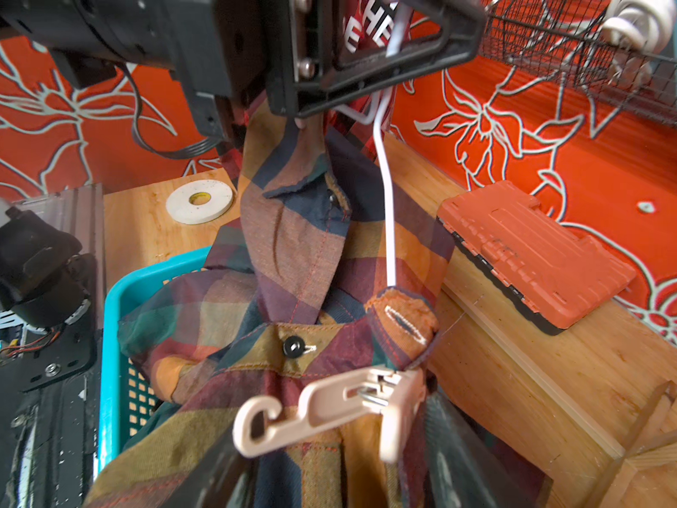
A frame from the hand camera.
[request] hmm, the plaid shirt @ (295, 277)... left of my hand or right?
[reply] left
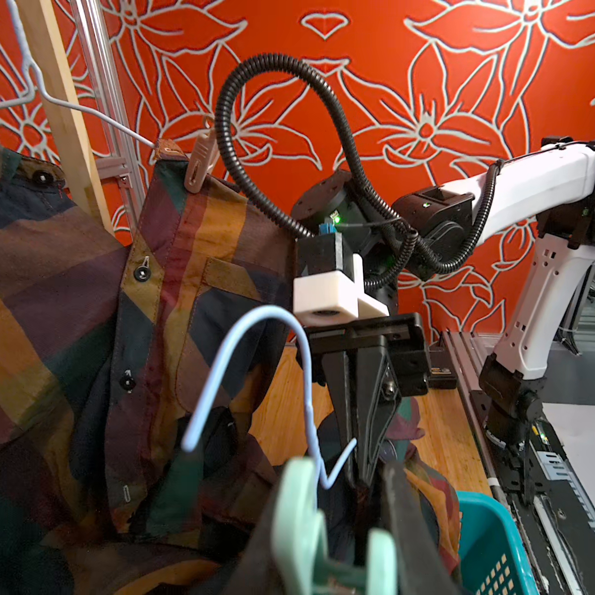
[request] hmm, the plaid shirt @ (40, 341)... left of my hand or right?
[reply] left
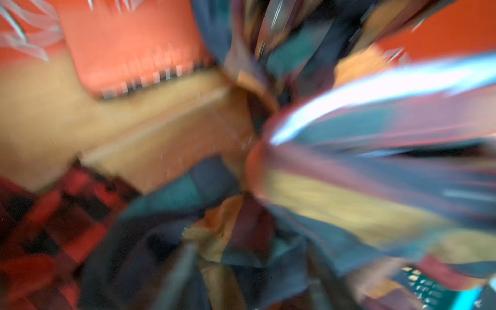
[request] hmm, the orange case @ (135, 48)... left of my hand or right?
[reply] left
